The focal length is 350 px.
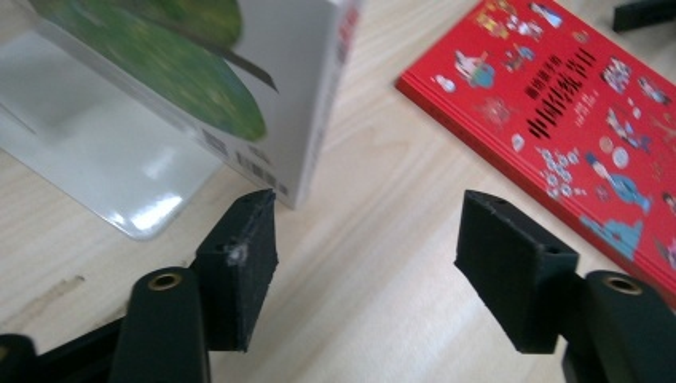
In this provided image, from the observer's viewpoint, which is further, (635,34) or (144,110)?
(635,34)

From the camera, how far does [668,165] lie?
0.235 m

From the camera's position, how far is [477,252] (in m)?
0.093

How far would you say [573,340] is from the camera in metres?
0.068

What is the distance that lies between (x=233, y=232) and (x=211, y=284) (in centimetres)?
1.2

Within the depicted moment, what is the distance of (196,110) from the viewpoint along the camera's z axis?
154 millimetres

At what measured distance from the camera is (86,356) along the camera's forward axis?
6.1 centimetres

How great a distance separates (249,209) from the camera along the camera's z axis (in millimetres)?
87

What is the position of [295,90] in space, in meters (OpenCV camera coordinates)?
(-0.012, -0.030, 0.102)

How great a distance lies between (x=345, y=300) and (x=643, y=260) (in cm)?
17.9

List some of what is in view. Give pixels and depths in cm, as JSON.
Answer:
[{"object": "white book", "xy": [263, 88], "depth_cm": 11.0}, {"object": "red book", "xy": [557, 126], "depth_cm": 23.0}]

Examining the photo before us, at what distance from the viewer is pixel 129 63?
0.154 metres

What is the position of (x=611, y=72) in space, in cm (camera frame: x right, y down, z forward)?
(21.3, -9.2, 26.5)

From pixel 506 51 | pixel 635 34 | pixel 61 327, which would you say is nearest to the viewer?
pixel 61 327

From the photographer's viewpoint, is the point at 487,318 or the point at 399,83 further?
the point at 399,83

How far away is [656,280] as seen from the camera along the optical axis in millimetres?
198

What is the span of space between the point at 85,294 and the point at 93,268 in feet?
0.037

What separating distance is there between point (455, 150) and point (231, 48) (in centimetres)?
16.0
